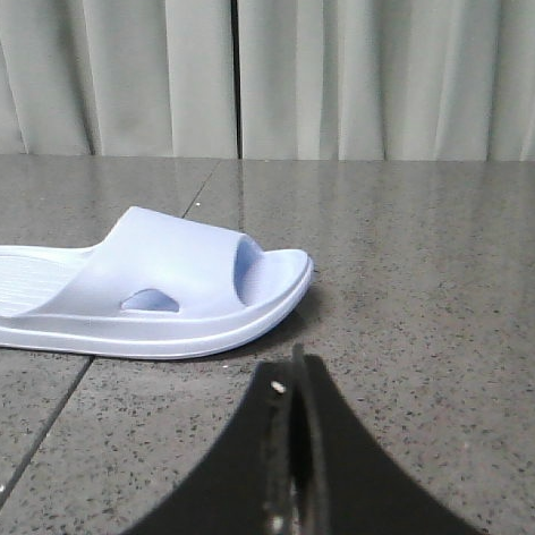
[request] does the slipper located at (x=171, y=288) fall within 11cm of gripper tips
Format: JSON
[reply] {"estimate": false}
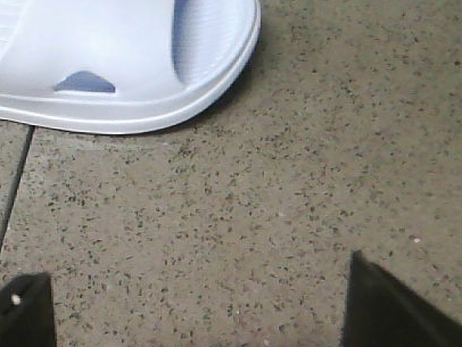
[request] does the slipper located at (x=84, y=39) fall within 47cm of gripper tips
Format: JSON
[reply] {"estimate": true}
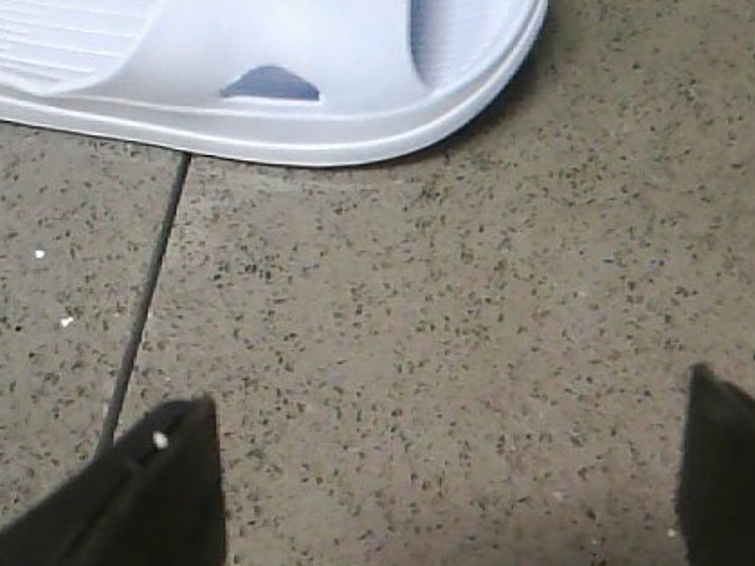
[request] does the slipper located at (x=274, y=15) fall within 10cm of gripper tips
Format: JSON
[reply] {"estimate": false}
